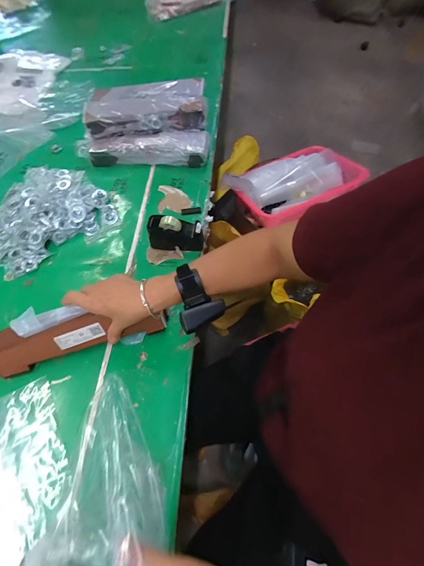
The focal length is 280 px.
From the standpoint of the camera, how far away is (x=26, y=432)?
443mm

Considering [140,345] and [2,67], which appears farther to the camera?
[2,67]

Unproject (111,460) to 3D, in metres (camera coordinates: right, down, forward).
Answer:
(-0.118, 0.208, 0.326)

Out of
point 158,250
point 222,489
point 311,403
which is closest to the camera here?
point 311,403

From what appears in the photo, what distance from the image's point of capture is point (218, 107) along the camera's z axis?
82.8cm

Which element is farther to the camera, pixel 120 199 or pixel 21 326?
pixel 120 199

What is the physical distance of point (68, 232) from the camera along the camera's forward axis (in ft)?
2.04

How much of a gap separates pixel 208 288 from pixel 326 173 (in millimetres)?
628

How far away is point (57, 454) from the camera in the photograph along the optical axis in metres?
0.43

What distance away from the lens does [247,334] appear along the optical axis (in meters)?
1.14

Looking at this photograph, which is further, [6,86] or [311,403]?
[6,86]

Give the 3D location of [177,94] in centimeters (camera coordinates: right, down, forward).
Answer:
(-8.6, -47.0, 69.2)

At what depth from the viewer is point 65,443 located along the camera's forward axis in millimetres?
436

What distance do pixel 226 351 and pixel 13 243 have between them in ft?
2.58

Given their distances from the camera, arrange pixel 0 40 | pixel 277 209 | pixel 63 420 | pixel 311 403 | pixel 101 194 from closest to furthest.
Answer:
1. pixel 311 403
2. pixel 63 420
3. pixel 101 194
4. pixel 277 209
5. pixel 0 40

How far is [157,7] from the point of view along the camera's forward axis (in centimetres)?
104.7

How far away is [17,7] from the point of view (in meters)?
1.18

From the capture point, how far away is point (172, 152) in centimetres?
70.0

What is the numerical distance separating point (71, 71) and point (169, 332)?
1.00 m

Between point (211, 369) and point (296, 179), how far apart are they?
0.59m

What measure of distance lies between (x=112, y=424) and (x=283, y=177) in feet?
2.46

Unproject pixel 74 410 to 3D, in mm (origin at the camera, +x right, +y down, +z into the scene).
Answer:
(-231, 213, 465)

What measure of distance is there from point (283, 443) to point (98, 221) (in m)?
0.57
